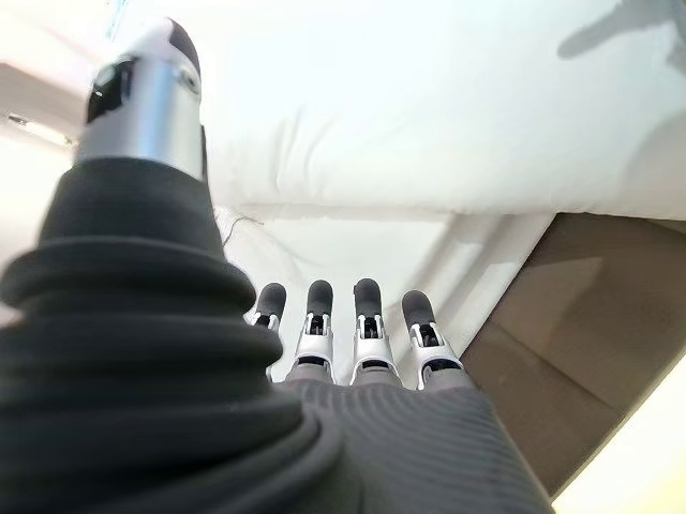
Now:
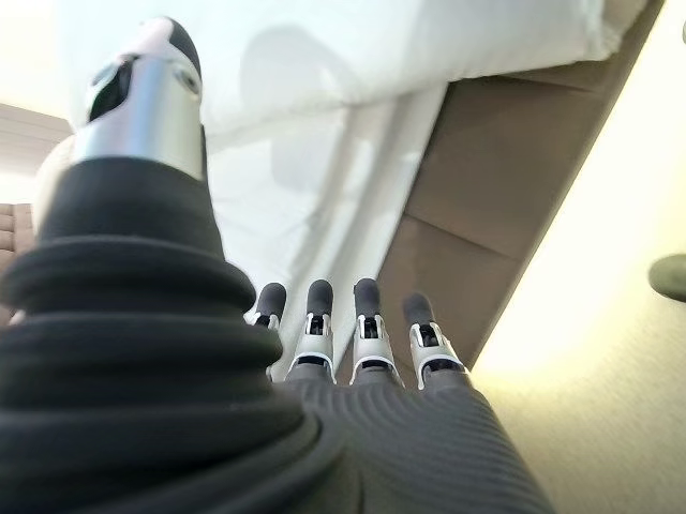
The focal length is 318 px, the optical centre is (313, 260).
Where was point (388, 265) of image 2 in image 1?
hidden
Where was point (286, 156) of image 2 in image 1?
[382, 241]
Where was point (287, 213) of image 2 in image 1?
hidden
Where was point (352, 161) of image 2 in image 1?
[447, 261]
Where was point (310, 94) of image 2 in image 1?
[422, 199]
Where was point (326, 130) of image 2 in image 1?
[428, 229]
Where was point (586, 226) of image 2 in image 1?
[682, 375]
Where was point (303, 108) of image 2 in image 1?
[412, 207]
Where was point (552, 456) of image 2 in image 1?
out of view
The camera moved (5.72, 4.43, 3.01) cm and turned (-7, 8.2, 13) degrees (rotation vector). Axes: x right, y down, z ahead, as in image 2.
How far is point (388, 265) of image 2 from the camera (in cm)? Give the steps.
Match in image 1: hidden, so can't triangulate
Depth by eye ≈ 51.1 cm
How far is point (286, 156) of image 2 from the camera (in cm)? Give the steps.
Match in image 1: (382, 241)
Lens distortion: small
With the camera's turn undone = (382, 241) rotated by (7, -8.2, -13) degrees = (326, 193)
Parallax in x = 326 − 286 = 40 px
Pixels from centre = 326 − 313 = 13 px
Depth = (focal length × move right − pixels from centre × move ahead) / parallax = (318 × 5.72 − 13 × 3.01) / 40 = (1818.96 − 39.13) / 40 = 1779.83 / 40 = 44.5 cm
